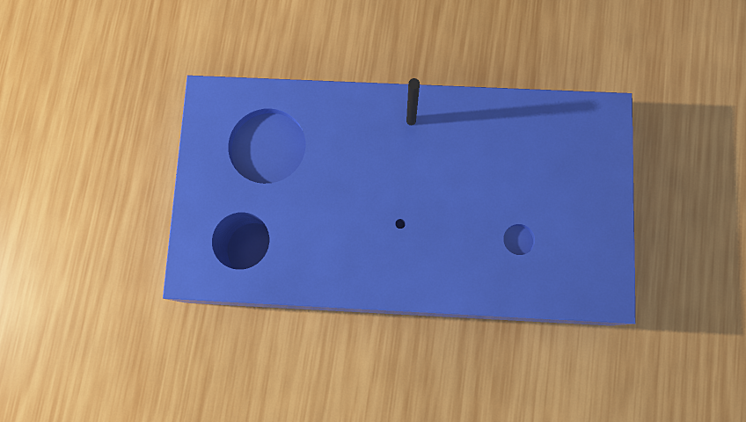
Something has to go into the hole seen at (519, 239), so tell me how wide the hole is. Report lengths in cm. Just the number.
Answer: 1.4
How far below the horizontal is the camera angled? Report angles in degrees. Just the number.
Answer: 79
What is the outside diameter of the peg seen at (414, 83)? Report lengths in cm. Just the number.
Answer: 0.4
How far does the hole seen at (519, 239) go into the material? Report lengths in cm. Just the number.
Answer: 0.4
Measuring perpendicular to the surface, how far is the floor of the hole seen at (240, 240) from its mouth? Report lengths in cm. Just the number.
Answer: 2.9
